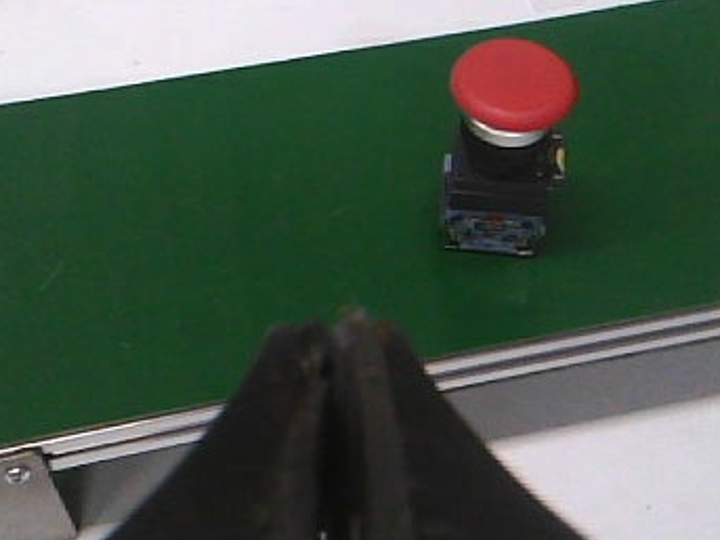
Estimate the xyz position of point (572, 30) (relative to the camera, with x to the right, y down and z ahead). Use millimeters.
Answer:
(90, -101, 432)

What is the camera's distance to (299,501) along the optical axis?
8.2 cm

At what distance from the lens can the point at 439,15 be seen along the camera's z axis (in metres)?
0.54

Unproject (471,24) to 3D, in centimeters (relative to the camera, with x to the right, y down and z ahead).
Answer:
(5.9, -12.9, 53.2)

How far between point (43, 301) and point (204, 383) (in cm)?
6.5

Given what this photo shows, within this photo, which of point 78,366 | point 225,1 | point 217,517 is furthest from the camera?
point 225,1

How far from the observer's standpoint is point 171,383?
33.7 centimetres

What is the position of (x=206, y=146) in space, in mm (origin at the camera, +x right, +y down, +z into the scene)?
(-59, -48, 393)

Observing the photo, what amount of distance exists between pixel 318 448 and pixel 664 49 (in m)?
0.37

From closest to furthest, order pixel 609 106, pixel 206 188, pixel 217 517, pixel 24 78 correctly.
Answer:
pixel 217 517 → pixel 206 188 → pixel 609 106 → pixel 24 78

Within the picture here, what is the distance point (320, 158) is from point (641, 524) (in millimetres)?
176

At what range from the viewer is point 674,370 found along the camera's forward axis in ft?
1.39

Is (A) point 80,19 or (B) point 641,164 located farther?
(A) point 80,19

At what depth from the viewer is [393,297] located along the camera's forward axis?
356 millimetres

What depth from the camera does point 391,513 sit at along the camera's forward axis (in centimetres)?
7.9

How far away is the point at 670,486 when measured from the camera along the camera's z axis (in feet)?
1.30

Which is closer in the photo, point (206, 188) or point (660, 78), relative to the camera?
point (206, 188)

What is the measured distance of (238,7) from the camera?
0.54 meters

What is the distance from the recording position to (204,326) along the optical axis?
0.35 metres

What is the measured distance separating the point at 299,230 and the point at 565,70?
11.3 centimetres

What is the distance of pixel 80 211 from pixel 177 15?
0.635ft

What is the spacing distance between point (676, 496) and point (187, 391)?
186 millimetres

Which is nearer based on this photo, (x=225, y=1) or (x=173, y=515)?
(x=173, y=515)
